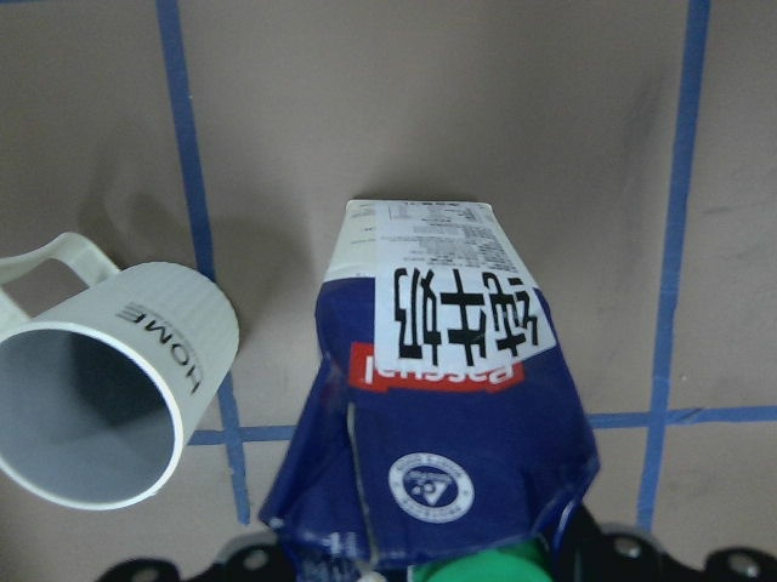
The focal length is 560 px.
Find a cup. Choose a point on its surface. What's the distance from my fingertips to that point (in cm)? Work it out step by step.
Where the fingertips would meet: pixel (432, 494), depth ≈ 16.0 cm
Cup: pixel (112, 376), depth ≈ 29.1 cm
Ahead = object depth - fingertip depth = 29.1 - 16.0 = 13.1 cm
Right of the fingertips ≈ -15.6 cm
Down from the fingertips ≈ -1.3 cm
Straight-line distance = √(ahead² + right² + down²) = √(13.1² + (-15.6)² + (-1.3)²) = 20.4 cm
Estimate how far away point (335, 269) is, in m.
0.188
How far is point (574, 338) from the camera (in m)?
0.307
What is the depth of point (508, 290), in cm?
17.3
